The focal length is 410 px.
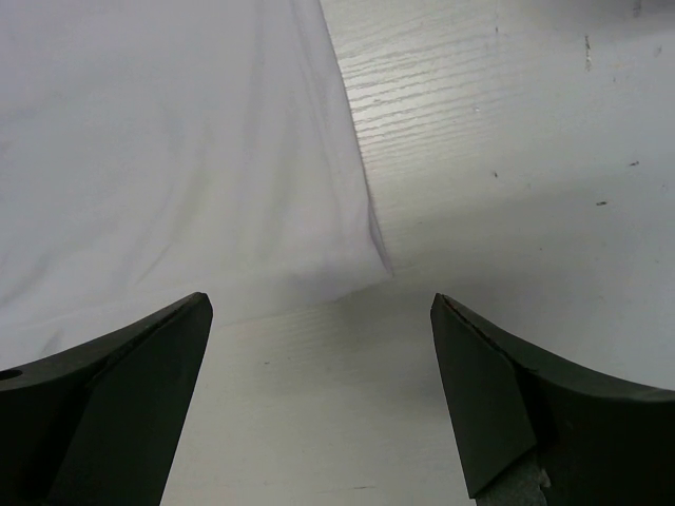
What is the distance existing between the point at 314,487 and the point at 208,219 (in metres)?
0.177

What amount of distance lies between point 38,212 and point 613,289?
324 millimetres

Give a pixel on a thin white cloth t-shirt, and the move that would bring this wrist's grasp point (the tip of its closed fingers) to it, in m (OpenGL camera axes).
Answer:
(180,149), offset (-0.079, 0.077, -0.075)

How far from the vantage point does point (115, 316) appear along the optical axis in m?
0.254

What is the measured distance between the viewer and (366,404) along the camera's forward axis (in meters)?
0.239

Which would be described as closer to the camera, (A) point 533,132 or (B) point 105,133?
(A) point 533,132

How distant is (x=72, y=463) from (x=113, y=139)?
20.3 centimetres

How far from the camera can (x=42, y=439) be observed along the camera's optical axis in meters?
0.066

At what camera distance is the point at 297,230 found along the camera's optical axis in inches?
8.80

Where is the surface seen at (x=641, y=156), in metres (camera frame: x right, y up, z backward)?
(0.140, 0.047, -0.188)

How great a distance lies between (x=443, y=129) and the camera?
0.200 metres

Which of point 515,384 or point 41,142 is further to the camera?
point 41,142

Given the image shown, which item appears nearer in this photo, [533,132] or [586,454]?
[586,454]

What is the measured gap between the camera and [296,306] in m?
0.233

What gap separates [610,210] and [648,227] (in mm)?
19

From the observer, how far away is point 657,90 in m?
0.182

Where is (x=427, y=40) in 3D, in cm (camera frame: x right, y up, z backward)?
(4.2, 10.3, -19.3)

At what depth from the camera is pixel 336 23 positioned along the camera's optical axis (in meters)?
0.198
